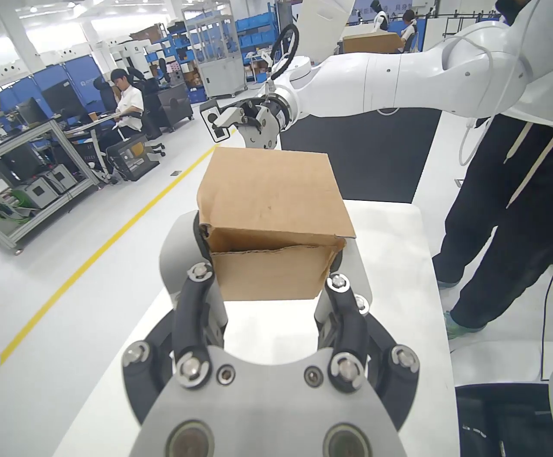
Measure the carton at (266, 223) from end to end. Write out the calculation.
Actual size ~ 7.6 cm
Edge pixels: (199, 224), (350, 222)
Size in pixels = sqrt((350 - 199)**2 + (224 - 222)**2) = 151 px
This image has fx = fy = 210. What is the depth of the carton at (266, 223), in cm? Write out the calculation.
Distance = focal length * actual size / size in pixels = 210 * 7.6 / 151 = 10.6 cm
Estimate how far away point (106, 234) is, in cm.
188.3
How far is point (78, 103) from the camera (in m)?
2.114
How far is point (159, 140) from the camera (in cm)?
375.5
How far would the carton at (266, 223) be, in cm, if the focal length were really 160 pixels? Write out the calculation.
Distance = focal length * actual size / size in pixels = 160 * 7.6 / 151 = 8.1 cm
